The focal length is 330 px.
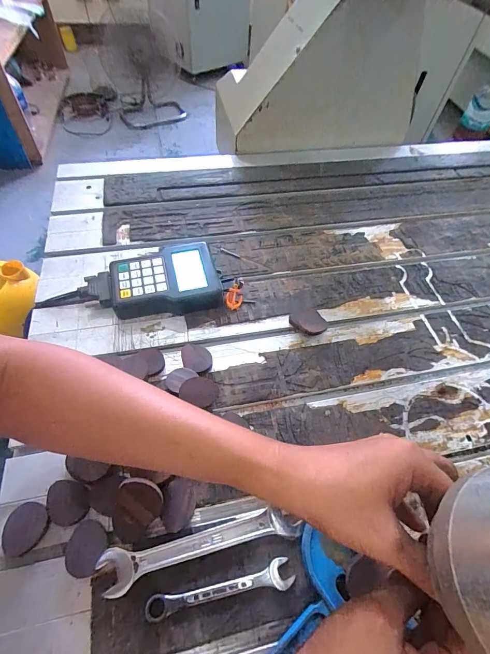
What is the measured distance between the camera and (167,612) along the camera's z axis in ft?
0.92

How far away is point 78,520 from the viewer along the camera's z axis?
12.48 inches

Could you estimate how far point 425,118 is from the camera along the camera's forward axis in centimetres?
114.8

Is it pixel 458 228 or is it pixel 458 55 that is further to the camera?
pixel 458 55

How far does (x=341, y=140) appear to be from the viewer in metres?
0.74

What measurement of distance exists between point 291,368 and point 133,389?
0.734 ft

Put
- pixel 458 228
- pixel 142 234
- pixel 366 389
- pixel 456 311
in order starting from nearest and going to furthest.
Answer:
pixel 366 389 → pixel 456 311 → pixel 142 234 → pixel 458 228

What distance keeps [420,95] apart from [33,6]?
2.15 m

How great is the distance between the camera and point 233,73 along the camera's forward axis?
77.4 cm

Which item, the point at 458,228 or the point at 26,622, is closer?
the point at 26,622

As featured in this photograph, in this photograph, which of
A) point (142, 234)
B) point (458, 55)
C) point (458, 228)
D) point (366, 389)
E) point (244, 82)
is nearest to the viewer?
point (366, 389)

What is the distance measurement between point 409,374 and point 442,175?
512mm

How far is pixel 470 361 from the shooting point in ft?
1.47

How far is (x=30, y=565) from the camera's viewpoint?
300mm

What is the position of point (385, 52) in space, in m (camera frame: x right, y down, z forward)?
(0.273, -0.534, 0.636)

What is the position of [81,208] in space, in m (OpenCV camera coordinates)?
(-0.295, -0.214, 0.589)

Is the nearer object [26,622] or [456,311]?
[26,622]

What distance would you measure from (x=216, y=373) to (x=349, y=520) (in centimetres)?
24.8

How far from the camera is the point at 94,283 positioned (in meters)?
0.46

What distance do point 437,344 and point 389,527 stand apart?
0.35 m

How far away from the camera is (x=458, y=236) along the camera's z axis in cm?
59.6

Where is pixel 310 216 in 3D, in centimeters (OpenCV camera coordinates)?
(12.0, -20.2, 60.0)

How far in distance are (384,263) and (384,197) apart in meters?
0.19
